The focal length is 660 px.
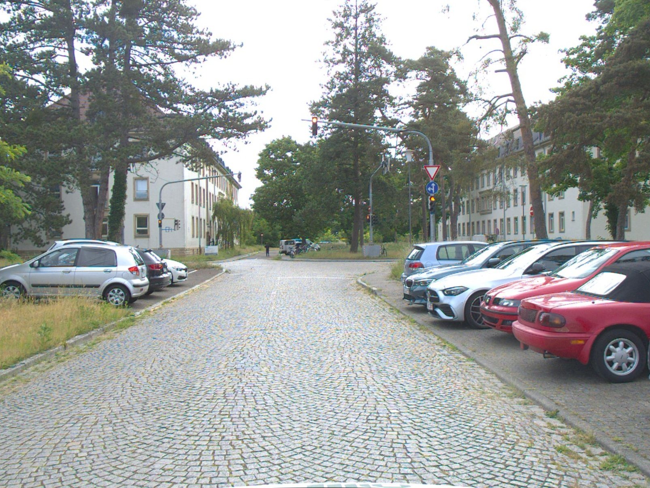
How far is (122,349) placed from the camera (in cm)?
998

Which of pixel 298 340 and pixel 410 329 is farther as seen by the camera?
pixel 410 329

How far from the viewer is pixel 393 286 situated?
20532 mm

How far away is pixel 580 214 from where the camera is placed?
220 feet

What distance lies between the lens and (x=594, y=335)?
7211 mm

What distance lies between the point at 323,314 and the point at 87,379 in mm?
6703

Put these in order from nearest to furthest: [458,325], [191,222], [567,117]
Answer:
[458,325], [567,117], [191,222]

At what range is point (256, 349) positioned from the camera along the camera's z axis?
30.6 ft

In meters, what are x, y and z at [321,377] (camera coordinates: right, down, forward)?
(-0.04, 1.42, 7.30)

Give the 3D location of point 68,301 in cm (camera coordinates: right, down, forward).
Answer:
(-517, 111, 1320)

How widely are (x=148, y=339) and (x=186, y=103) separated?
28.2 metres

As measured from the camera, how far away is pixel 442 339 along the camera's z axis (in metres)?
10.8

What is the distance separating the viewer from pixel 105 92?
33141 mm

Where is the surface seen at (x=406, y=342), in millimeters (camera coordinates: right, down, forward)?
(1265, 1455, 10165)

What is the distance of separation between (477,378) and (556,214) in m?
69.9

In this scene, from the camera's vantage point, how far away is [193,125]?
32.7 meters

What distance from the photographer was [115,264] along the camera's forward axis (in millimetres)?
16047

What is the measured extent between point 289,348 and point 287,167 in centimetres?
6417

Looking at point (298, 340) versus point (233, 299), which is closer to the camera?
point (298, 340)

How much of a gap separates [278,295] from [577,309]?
12397 millimetres

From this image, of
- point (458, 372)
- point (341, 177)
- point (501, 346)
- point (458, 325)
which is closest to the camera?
point (458, 372)

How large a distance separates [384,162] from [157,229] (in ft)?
88.2
